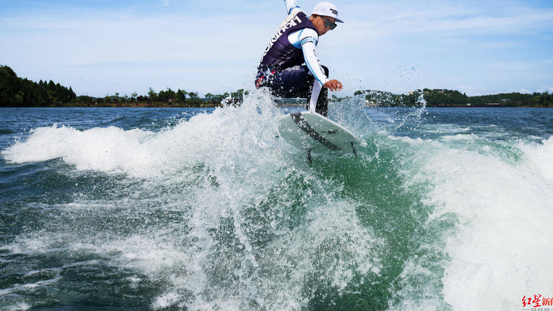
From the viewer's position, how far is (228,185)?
3.95 meters

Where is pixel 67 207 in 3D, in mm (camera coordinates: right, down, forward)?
(-2876, 708, 4035)

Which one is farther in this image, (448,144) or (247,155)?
(448,144)

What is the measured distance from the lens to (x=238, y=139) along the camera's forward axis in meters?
4.28

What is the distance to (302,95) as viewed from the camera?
451 centimetres

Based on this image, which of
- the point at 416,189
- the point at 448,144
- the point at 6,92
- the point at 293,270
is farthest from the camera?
the point at 6,92

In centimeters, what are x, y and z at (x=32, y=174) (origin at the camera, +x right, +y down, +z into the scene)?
(-447, 35, 537)

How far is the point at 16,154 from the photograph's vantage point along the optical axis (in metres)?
6.92

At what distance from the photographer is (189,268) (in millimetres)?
2879

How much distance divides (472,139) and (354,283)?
25.6 feet

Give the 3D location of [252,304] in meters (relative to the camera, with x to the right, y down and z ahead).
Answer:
(-0.21, 1.30, 2.57)

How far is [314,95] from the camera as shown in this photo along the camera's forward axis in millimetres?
4256

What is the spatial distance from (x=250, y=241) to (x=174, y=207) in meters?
1.30

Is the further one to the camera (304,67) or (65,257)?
(304,67)

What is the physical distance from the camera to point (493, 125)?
47.2ft

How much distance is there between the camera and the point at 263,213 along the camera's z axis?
3564 millimetres

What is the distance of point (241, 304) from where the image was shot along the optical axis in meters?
2.56

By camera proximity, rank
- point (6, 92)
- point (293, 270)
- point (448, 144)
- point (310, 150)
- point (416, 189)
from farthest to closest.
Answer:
1. point (6, 92)
2. point (448, 144)
3. point (310, 150)
4. point (416, 189)
5. point (293, 270)

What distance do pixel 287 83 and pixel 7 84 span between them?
310ft

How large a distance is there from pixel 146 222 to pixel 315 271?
213 cm

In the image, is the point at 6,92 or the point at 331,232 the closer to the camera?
the point at 331,232

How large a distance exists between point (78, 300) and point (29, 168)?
4781 millimetres

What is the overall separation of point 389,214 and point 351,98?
2988 millimetres
